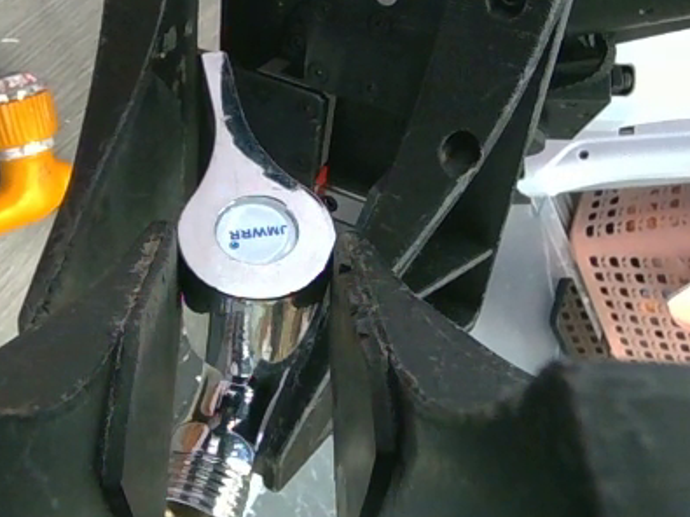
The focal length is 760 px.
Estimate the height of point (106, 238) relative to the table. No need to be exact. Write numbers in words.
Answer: eighteen centimetres
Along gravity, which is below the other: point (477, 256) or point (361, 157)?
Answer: point (361, 157)
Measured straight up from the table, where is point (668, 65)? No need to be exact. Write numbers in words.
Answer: twenty-seven centimetres
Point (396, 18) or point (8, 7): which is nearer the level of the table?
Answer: point (8, 7)
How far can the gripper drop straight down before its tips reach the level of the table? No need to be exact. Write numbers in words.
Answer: twenty-four centimetres
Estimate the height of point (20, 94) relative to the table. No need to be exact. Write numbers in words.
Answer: three centimetres
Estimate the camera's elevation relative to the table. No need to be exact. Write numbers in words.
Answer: thirty-four centimetres
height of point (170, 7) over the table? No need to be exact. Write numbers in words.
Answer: twenty-one centimetres
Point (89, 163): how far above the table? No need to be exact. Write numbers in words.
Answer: nineteen centimetres
